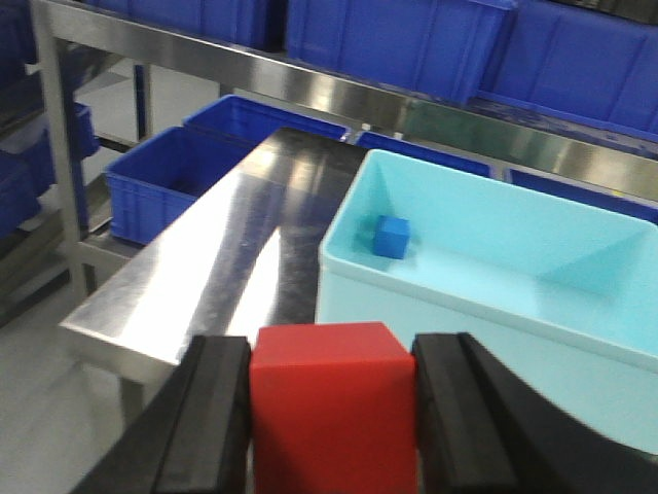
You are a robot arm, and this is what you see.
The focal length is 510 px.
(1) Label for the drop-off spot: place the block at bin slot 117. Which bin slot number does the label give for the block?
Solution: 117
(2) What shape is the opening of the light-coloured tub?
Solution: Rectangular with rounded corners
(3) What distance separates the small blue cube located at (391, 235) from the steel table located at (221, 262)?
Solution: About 18 cm
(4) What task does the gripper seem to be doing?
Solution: Moving blocks into a tub
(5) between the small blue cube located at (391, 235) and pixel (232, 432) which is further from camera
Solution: The small blue cube located at (391, 235)
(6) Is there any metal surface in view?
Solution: Yes
